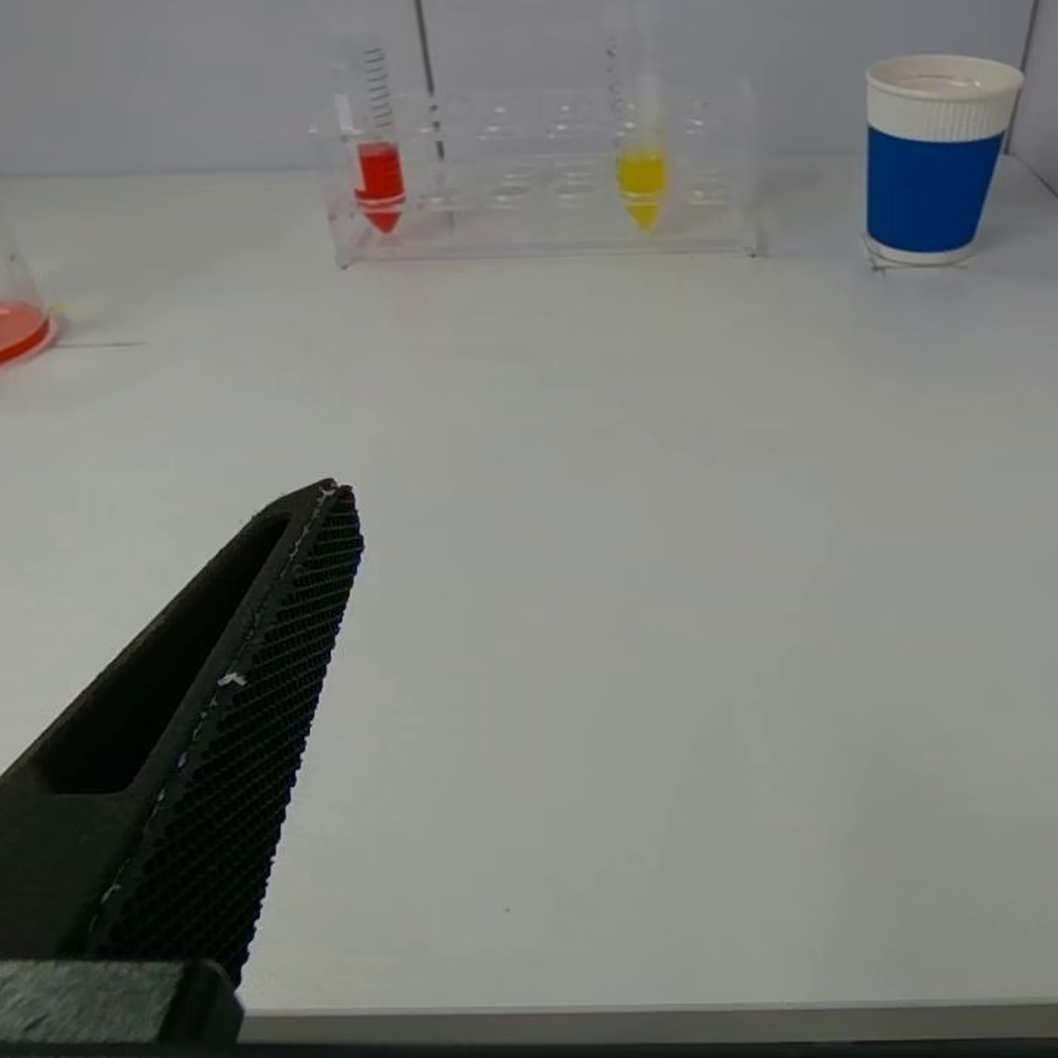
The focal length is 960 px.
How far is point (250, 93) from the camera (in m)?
0.647
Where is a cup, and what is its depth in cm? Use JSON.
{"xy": [942, 97], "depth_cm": 45.1}
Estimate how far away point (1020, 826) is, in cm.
24.5
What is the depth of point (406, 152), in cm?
55.0
